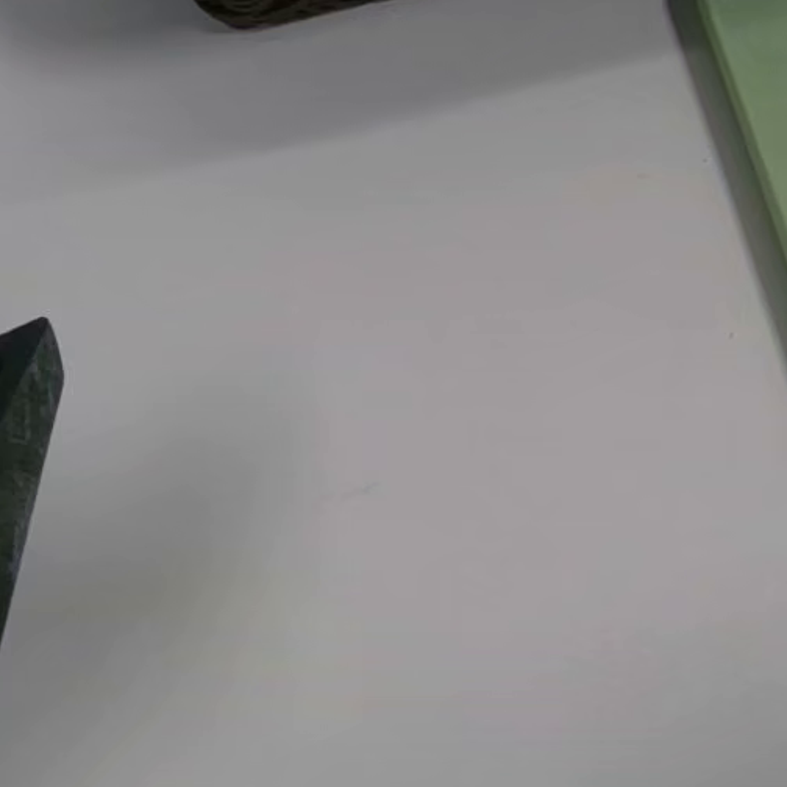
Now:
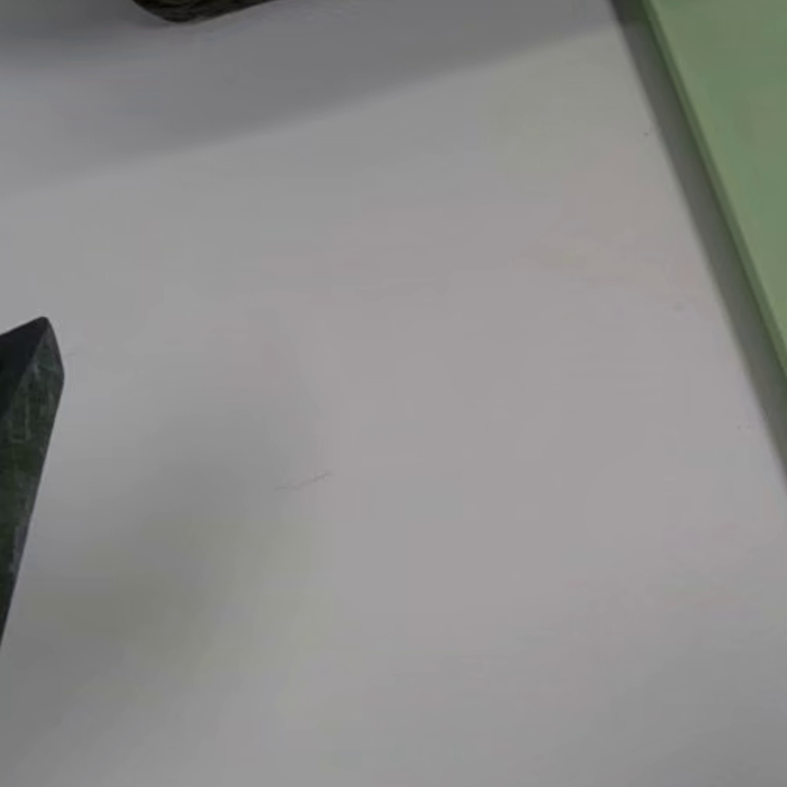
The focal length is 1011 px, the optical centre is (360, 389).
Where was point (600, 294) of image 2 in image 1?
[654, 317]
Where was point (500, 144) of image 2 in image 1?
[559, 163]
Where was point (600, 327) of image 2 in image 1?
[653, 350]
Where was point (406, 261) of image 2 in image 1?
[462, 276]
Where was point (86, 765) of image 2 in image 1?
[126, 765]
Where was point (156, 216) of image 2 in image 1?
[214, 221]
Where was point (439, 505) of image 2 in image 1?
[487, 521]
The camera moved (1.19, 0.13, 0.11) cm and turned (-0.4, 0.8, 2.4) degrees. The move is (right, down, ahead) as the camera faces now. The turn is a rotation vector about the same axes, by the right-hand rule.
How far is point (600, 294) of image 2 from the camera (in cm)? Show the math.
In image 1: (654, 317)
Lens distortion: small
Corrected for the turn = (654, 317) rotated by (0.4, -0.8, -2.4) degrees = (636, 298)
Shift in x = 636 - 600 = 36 px
Pixels from centre = 636 - 360 = 276 px
Depth = (focal length · move right - pixels from centre · move ahead) / shift = (1011 · 1.19 - 276 · 0.11) / 36 = (1203.09 - 30.36) / 36 = 1172.73 / 36 = 32.6 cm
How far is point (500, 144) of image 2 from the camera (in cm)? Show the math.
In image 1: (559, 163)
Lens distortion: small
Corrected for the turn = (559, 163) rotated by (0.4, -0.8, -2.4) degrees = (535, 148)
Shift in x = 535 - 500 = 35 px
Pixels from centre = 535 - 360 = 175 px
Depth = (focal length · move right - pixels from centre · move ahead) / shift = (1011 · 1.19 - 175 · 0.11) / 35 = (1203.09 - 19.25) / 35 = 1183.84 / 35 = 33.8 cm
